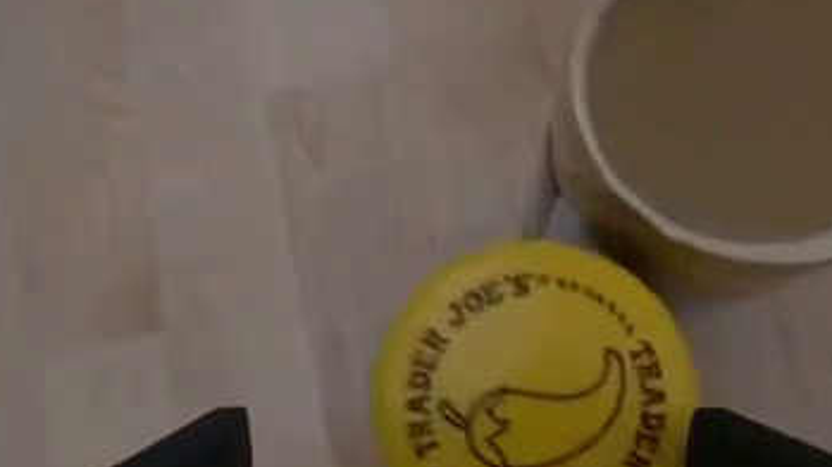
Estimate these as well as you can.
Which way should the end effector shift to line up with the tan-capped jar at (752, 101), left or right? Right.
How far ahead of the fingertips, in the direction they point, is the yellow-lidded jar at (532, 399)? Approximately 0.005 m.
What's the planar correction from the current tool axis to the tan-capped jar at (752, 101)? Right: 0.046 m / up: 0.043 m.
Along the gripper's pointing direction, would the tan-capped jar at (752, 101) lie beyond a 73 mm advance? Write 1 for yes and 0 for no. 0
